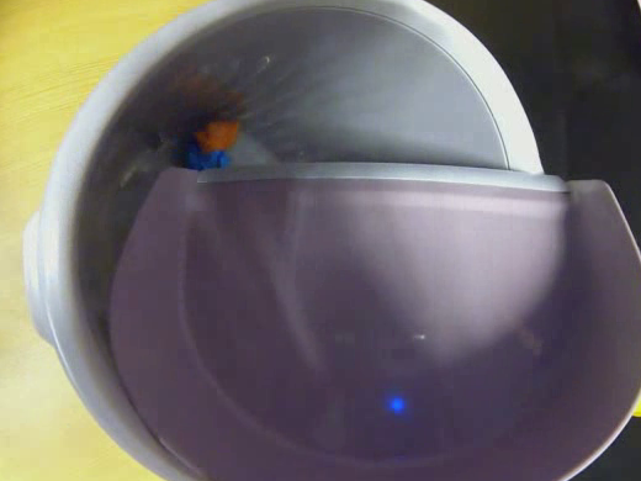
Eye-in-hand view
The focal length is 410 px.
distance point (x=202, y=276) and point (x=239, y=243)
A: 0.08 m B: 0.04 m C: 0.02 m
C
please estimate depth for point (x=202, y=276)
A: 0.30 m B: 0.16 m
B
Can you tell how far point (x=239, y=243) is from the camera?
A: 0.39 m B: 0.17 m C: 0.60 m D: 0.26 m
B
